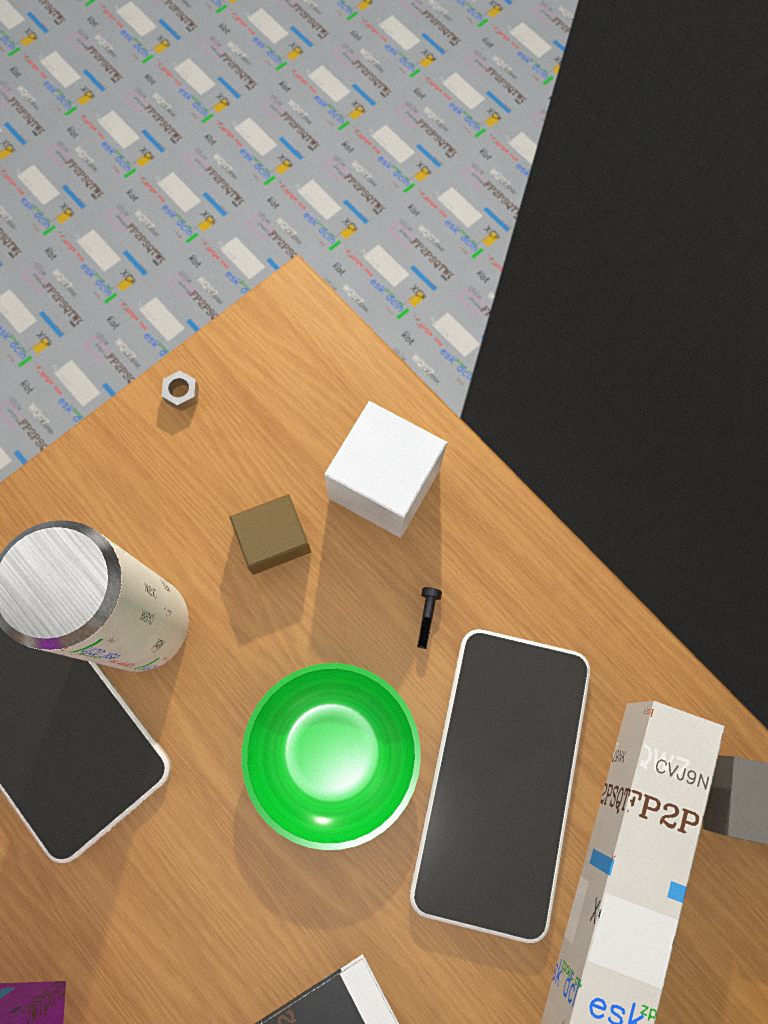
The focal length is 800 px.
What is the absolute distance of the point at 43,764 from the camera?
1.387 ft

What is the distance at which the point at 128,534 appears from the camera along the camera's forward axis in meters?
0.46

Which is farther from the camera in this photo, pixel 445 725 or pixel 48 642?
pixel 445 725

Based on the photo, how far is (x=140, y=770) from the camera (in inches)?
16.64

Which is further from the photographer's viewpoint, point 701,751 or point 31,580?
point 701,751

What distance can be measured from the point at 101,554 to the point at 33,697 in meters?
0.15

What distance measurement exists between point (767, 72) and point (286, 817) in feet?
1.65

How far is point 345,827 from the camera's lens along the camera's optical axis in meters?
0.41

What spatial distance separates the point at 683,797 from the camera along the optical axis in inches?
15.28

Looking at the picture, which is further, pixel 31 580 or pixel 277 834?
pixel 277 834

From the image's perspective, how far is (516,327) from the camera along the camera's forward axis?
3.038 ft

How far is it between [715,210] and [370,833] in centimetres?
48.1

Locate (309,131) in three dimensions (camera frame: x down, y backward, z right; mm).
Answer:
(-728, -1540, -143)

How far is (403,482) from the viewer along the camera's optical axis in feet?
1.39

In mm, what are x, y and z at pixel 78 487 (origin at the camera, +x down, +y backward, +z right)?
(-14, -471, -179)

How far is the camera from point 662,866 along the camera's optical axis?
14.96 inches

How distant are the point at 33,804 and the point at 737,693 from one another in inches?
39.85

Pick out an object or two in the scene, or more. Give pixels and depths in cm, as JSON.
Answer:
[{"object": "block", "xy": [270, 534], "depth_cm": 44.2}, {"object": "nut", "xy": [176, 382], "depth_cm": 48.4}]
